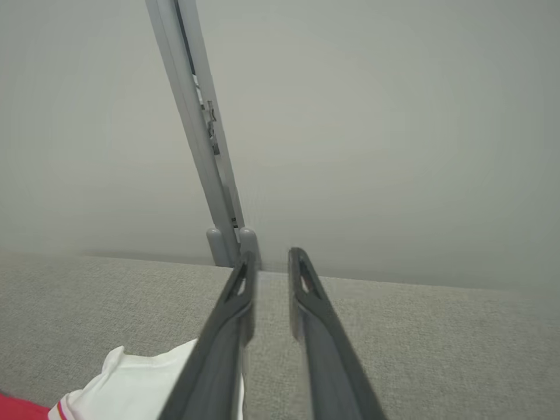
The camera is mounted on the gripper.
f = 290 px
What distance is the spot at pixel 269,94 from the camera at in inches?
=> 18.0 inches
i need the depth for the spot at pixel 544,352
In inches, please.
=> 9.3 inches
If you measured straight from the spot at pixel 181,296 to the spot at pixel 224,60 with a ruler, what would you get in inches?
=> 13.9 inches
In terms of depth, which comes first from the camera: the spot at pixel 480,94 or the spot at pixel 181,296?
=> the spot at pixel 181,296
